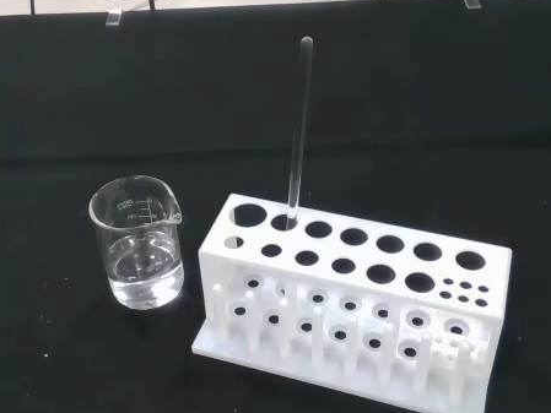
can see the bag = False.
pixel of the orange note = Orange note not found.
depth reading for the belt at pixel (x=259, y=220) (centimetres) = No belt in this image.
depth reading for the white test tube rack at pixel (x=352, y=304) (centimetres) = 55.4
